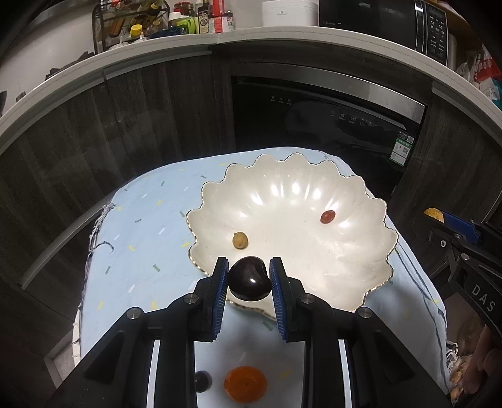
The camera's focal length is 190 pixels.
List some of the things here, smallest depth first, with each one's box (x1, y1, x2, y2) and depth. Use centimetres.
1. brown longan: [232, 232, 248, 250]; 27.1 cm
2. white scalloped bowl: [187, 153, 398, 318]; 28.9 cm
3. black built-in oven: [232, 63, 425, 200]; 37.2 cm

